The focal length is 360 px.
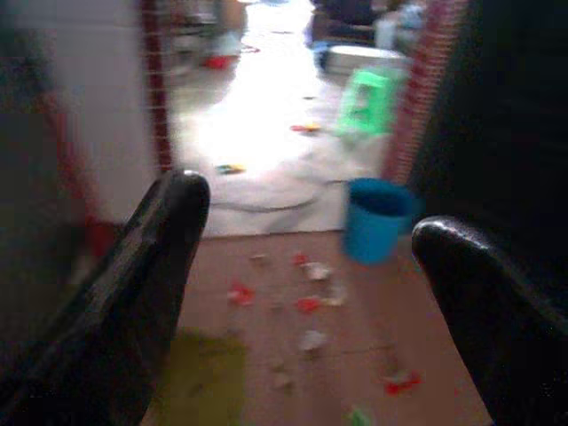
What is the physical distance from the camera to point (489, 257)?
0.245 ft

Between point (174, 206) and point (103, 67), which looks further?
point (103, 67)

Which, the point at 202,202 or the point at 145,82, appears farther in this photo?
the point at 145,82

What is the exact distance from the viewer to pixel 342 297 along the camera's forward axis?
3.285ft

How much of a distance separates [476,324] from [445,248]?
20mm

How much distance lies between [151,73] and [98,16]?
0.920ft

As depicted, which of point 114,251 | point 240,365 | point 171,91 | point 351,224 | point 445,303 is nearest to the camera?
point 114,251

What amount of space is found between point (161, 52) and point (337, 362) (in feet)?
3.493

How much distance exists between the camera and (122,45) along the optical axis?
90.8cm

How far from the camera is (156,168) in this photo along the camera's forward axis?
1.206 meters

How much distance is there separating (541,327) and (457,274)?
0.081ft

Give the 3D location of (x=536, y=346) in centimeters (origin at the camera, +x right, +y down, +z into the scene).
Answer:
(4.3, 2.3, 6.2)

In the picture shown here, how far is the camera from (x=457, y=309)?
0.083 meters

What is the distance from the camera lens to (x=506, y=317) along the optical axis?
69 mm

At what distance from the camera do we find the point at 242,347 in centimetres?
87.6

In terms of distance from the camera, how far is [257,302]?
96.5 cm

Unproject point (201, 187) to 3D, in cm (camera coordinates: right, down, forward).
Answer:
(-2.2, -0.6, 9.3)

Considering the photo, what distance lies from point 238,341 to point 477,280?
34.52 inches

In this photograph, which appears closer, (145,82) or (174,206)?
(174,206)

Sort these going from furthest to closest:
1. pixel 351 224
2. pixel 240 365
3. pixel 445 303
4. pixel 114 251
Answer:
pixel 351 224
pixel 240 365
pixel 445 303
pixel 114 251

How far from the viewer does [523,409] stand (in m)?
0.063

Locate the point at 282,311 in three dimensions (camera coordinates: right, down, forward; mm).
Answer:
(-10, 264, 949)
